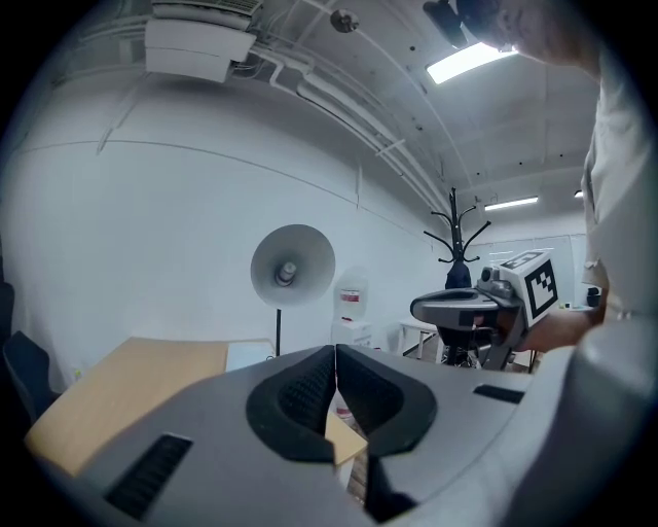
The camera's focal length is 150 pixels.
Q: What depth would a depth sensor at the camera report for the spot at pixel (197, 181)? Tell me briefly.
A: About 83 centimetres from the camera.
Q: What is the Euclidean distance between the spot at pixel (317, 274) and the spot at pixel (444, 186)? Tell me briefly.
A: About 368 centimetres apart.
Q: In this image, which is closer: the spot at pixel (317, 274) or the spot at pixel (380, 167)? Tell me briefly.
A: the spot at pixel (317, 274)
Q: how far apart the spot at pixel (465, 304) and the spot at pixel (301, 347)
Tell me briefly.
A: My estimate is 135 centimetres.
